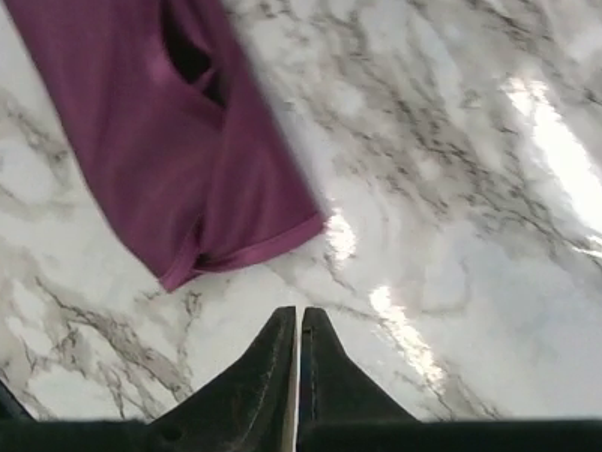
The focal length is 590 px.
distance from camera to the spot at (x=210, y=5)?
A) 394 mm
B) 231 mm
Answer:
B
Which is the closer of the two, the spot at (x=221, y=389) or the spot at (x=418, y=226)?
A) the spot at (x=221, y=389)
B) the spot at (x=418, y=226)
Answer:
A
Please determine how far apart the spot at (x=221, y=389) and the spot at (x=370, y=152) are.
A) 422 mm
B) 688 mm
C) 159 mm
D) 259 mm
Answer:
C
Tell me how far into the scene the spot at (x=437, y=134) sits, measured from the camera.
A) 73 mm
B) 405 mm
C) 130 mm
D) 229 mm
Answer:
D
